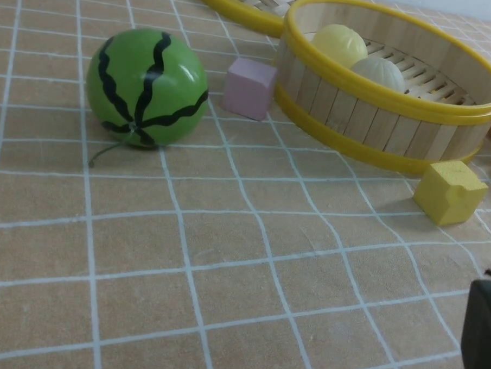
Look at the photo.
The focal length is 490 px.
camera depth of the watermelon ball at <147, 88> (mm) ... 286
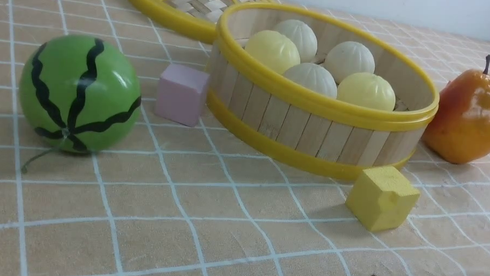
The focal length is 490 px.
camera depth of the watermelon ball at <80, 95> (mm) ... 287
